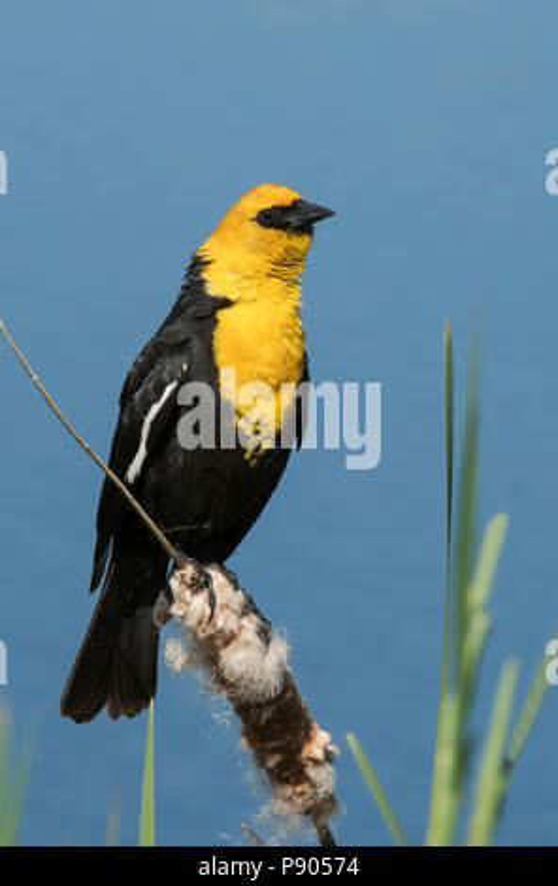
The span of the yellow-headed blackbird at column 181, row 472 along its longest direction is 22.5 centimetres.
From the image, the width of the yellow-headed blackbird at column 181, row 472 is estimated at 6.8 centimetres.
